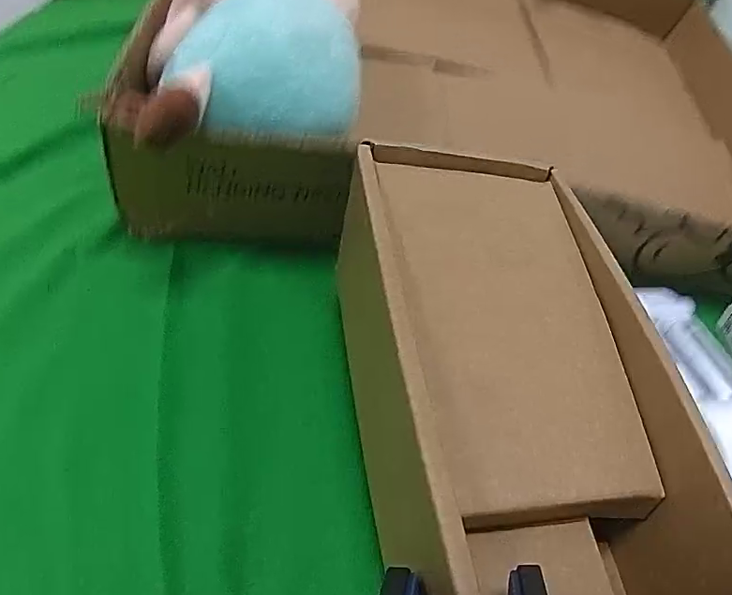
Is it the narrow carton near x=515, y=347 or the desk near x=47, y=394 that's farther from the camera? the desk
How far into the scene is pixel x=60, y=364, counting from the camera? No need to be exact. roughly 9 inches
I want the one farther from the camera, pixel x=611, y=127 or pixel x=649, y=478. pixel x=611, y=127
